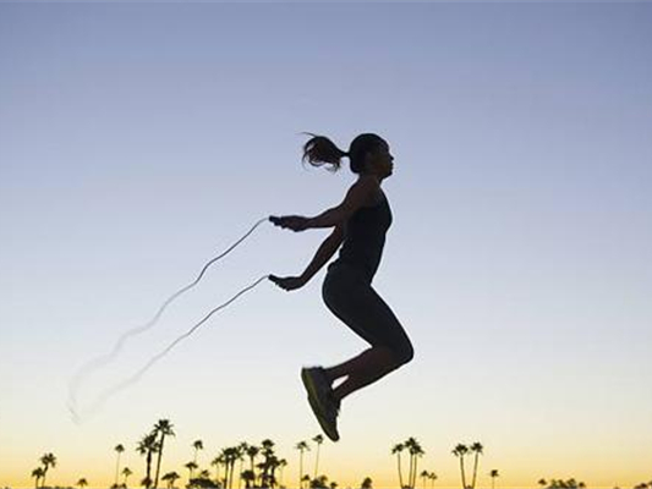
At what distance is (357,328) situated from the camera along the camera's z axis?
606cm

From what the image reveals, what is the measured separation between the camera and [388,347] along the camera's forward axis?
599cm

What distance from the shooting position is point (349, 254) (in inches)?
242

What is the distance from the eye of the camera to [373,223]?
6.14 m

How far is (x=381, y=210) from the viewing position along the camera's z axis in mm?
6185

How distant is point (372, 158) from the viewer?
639cm

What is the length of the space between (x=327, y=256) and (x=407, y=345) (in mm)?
1003

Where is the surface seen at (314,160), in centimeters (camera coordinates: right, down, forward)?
(-8, -62, 657)

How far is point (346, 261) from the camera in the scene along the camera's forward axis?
20.1 ft

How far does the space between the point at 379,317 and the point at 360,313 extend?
134mm

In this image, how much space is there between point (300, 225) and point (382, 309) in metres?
0.80

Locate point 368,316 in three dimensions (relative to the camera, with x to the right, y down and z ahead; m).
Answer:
(0.29, 0.48, 5.93)

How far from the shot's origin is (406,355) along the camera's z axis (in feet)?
19.7

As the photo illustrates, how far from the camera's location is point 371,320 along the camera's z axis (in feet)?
19.5

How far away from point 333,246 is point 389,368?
3.42 ft

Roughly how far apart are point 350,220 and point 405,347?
956 mm

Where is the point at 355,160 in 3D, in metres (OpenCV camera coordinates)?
(0.21, -0.61, 6.46)

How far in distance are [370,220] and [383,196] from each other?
248 mm
